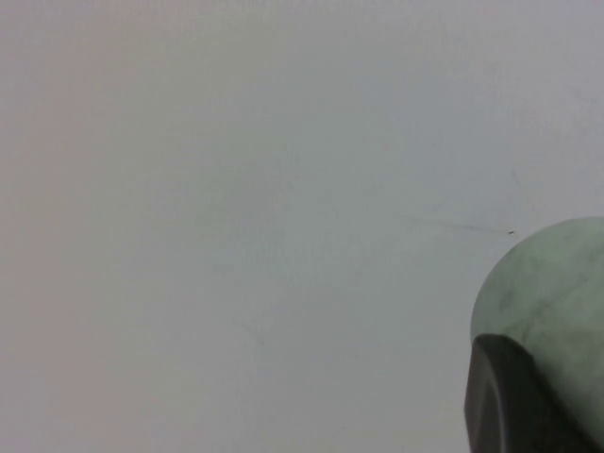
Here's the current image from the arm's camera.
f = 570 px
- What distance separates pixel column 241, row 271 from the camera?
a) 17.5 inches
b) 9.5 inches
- a
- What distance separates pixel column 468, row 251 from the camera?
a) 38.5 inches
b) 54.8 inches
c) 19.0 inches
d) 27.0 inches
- c
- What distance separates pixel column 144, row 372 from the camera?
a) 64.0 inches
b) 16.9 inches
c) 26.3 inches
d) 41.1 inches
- b
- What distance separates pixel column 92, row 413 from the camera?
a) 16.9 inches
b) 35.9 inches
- a
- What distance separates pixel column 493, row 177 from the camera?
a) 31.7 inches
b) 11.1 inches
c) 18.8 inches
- c
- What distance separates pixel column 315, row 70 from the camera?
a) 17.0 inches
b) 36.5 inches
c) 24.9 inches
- a
